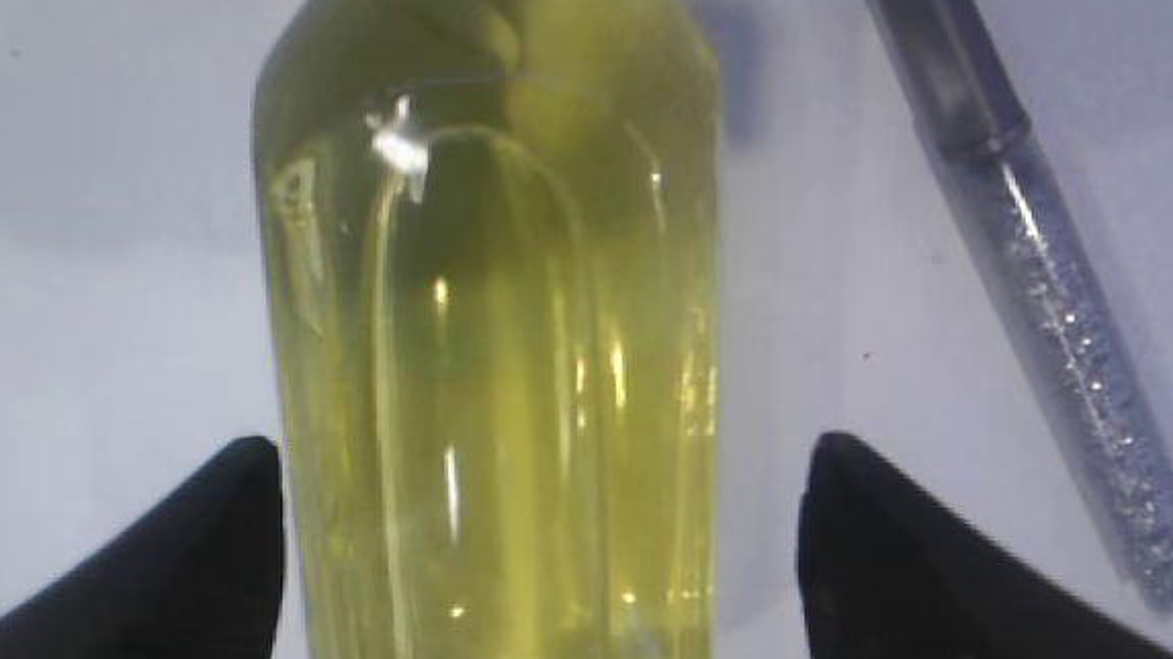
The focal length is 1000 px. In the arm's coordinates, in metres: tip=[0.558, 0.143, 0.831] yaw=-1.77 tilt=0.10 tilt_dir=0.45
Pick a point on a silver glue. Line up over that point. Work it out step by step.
Silver glue: at (1045, 262)
Where the gripper would land: (558, 313)
Gap right in the image: about 0.079 m
Gap up in the image: about 0.015 m
Image right, in the arm's axes = (cos(yaw), sin(yaw)) = (cos(-1.77), sin(-1.77)) = (-0.198, -0.980)
Image up, in the arm's axes = (-sin(yaw), cos(yaw)) = (0.980, -0.198)
Move = gap right * image right + gap up * image up = 0.079 * (-0.198, -0.980) + 0.015 * (0.980, -0.198) = (-0.001, -0.080) m
Goal = tip + move = (0.558, 0.143) + (-0.001, -0.080) = (0.557, 0.063) m
Length of the move = sqrt((-0.001)^2 + (-0.080)^2) = 0.080 m
Lined up to begin with (within 0.02 m)? 0.080 >= 0.02, so no
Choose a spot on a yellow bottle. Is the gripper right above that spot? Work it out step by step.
Yellow bottle: at (492, 398)
Where the gripper would land: (558, 313)
Gap right in the image: about -0.007 m
Gap up in the image: about 0.010 m (measured in the arm's xy plane; from this camera angle, the point appears below the landing spot)
Image right, in the arm's axes = (cos(yaw), sin(yaw)) = (cos(-1.77), sin(-1.77)) = (-0.198, -0.980)
Image up, in the arm's axes = (-sin(yaw), cos(yaw)) = (0.980, -0.198)
Move = gap right * image right + gap up * image up = -0.007 * (-0.198, -0.980) + 0.010 * (0.980, -0.198) = (0.011, 0.005) m
Goal = tip + move = (0.558, 0.143) + (0.011, 0.005) = (0.569, 0.148) m
Length of the move = sqrt(0.011^2 + 0.005^2) = 0.012 m
Lined up (within 0.02 m)? 0.012 < 0.02, so yes
